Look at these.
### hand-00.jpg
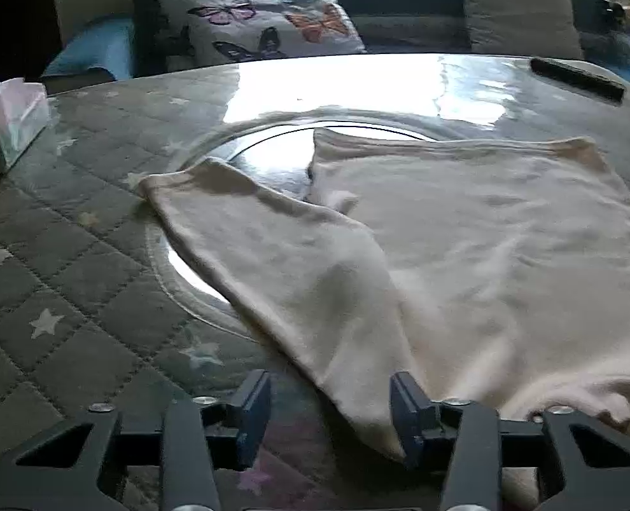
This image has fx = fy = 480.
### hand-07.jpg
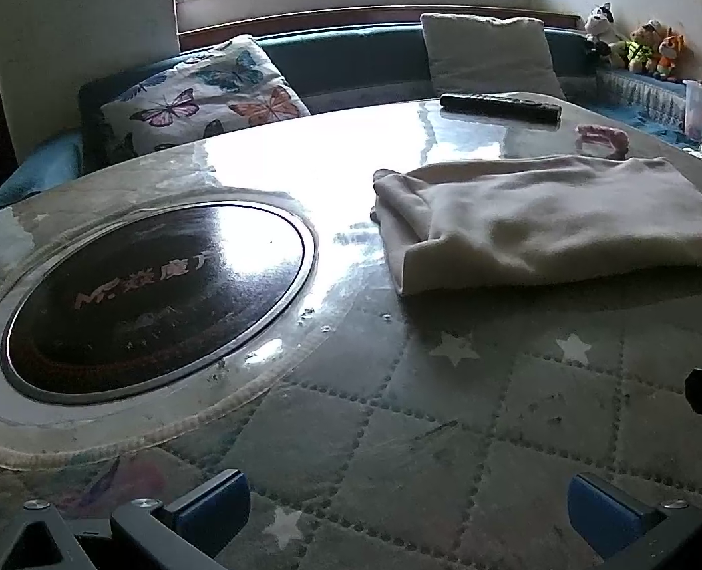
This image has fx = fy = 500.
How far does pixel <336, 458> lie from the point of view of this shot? Approximately 18.6cm
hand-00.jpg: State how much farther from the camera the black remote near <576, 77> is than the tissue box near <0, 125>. Approximately 24.0cm
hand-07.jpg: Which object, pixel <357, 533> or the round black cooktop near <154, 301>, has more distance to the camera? The round black cooktop near <154, 301>
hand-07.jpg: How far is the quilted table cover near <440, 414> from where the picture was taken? Approximately 20.0cm
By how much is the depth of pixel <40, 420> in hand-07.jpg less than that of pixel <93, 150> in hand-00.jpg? 20.3cm
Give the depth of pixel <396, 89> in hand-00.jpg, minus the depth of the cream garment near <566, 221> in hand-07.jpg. 25.4cm
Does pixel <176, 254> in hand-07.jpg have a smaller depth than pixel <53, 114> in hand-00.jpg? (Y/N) Y
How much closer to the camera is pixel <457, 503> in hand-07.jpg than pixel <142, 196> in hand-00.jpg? 19.6cm
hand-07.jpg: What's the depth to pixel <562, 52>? Approximately 203.1cm
